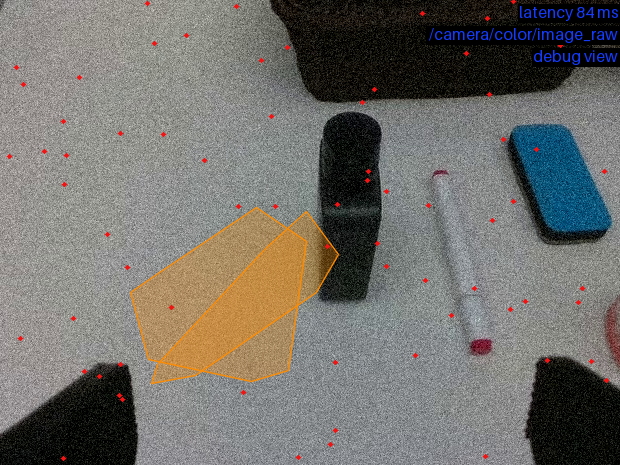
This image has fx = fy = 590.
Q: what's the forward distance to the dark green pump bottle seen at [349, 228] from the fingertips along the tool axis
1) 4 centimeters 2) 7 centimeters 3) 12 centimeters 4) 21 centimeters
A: 4) 21 centimeters
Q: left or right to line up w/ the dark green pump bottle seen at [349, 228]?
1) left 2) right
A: 2) right
